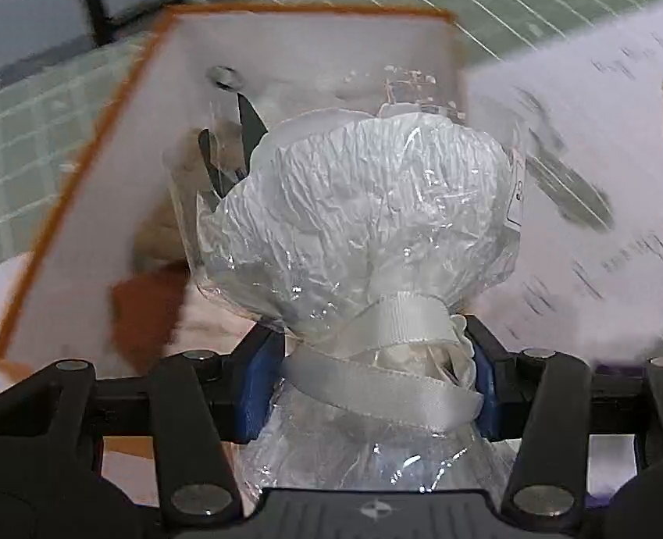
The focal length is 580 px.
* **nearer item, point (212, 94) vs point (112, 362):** point (112, 362)
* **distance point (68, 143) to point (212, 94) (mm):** 148
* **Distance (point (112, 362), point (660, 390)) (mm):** 314
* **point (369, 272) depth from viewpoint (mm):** 117
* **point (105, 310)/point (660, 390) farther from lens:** point (105, 310)
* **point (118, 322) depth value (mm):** 347
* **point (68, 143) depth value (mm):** 488
